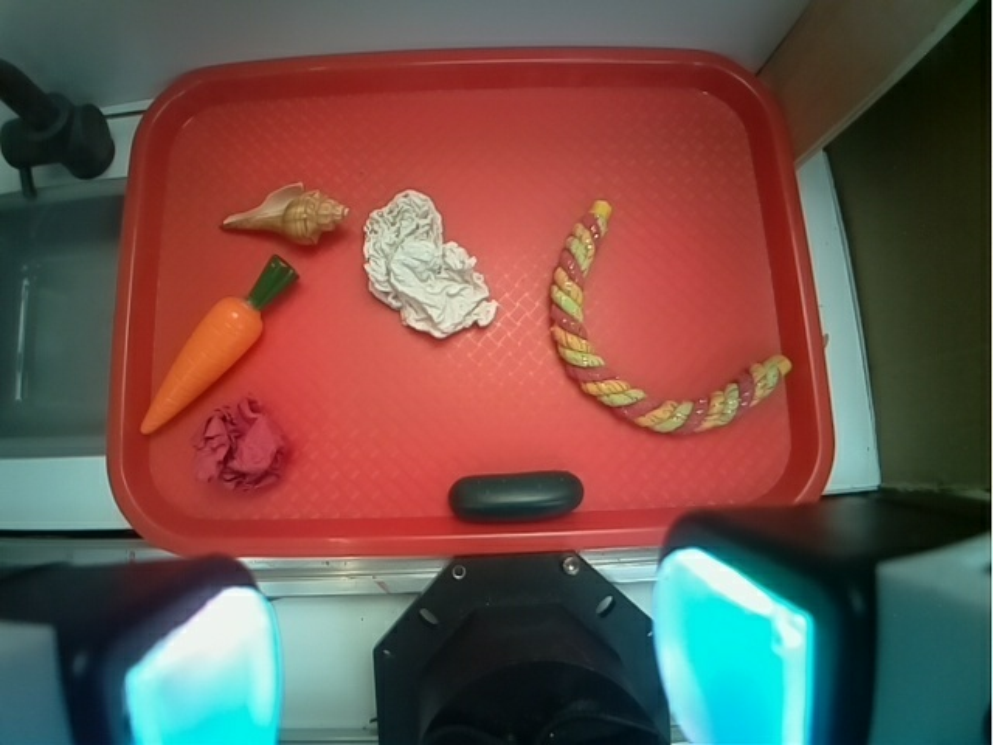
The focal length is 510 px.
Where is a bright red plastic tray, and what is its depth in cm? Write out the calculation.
Location: (512, 135)
Edge pixels: (117, 312), (813, 292)
Size in pixels = √((813 - 117)² + (312 - 292)²) = 696 px
True size ≈ 40.3 cm
Distance from the camera = focal length × true size / size in pixels = 510 × 40.3 / 696 = 29.5 cm
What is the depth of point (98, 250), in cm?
30.4
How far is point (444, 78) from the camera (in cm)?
30.8
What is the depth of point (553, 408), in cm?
29.0
